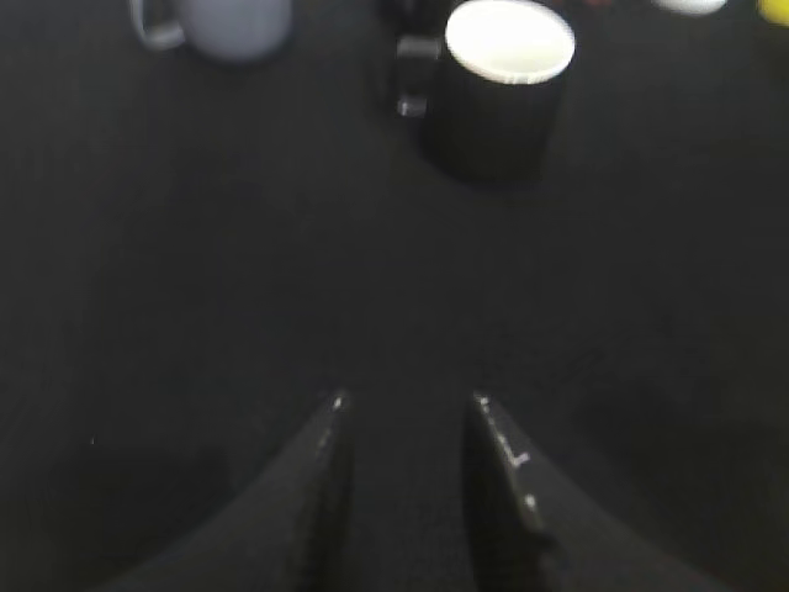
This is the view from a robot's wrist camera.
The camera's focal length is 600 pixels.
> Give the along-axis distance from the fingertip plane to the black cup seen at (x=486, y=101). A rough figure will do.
28 cm.
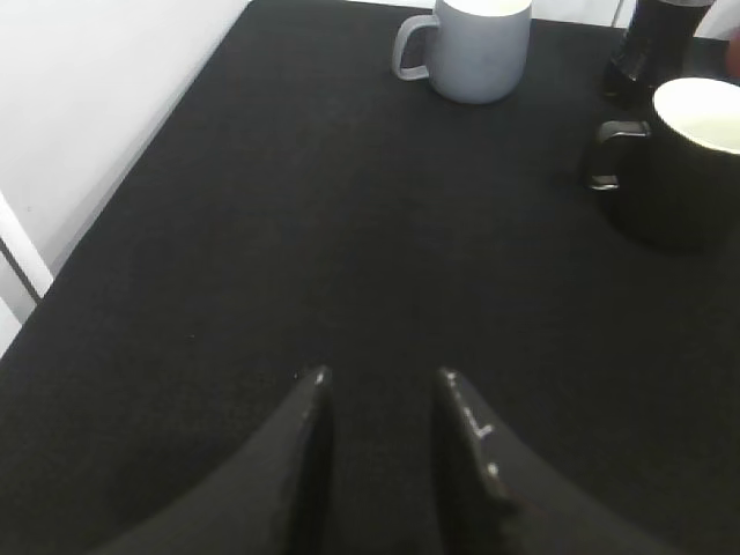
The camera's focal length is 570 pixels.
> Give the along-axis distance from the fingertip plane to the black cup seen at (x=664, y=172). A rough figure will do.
27 cm.
